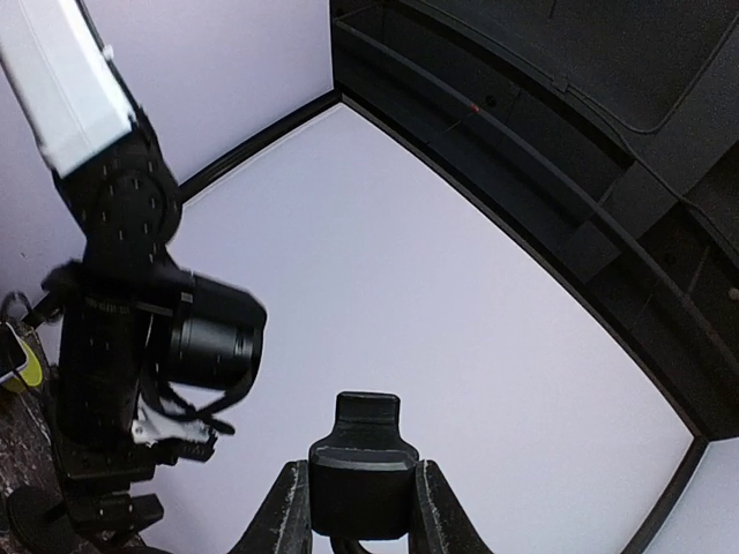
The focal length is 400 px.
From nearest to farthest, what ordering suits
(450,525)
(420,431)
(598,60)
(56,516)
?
(450,525), (56,516), (420,431), (598,60)

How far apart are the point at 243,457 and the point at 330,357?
0.792ft

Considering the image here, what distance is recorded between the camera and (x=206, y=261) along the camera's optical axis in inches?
30.56

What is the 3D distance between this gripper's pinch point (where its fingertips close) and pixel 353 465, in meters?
0.019

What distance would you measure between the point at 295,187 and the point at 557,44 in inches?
84.84

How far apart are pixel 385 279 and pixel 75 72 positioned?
2.123ft

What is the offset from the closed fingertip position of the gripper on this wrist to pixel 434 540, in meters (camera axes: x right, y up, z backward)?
(0.013, 0.006, 0.036)

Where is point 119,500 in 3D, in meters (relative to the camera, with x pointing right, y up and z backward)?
(-0.153, -0.142, -0.193)

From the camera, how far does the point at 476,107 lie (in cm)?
216.4

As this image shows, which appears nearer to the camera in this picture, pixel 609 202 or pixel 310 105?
pixel 310 105

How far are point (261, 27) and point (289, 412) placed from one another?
73.5 centimetres

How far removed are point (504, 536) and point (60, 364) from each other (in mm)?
700

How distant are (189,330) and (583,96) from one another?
2301 mm

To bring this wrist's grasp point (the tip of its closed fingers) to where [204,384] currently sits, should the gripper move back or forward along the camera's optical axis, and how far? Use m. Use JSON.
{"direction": "forward", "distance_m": 0.129}

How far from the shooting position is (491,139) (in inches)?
122.73

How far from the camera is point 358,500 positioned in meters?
0.075

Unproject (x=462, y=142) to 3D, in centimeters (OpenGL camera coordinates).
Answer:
(89.9, 117.7, -321.9)

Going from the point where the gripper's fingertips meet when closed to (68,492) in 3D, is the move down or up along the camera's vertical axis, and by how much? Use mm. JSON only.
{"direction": "down", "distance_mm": 79}

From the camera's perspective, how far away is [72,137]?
6.20 inches

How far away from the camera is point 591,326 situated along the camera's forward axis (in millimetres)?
711

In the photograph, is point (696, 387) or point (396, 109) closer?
point (696, 387)

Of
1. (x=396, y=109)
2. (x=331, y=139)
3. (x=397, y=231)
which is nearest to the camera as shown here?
(x=397, y=231)

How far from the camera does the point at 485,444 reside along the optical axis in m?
0.630

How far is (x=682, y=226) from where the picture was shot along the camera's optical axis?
2.013 m

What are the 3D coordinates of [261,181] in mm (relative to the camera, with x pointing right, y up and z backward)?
(-220, 217, -856)

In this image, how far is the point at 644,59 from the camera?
5.072 ft

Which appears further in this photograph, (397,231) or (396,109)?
(396,109)
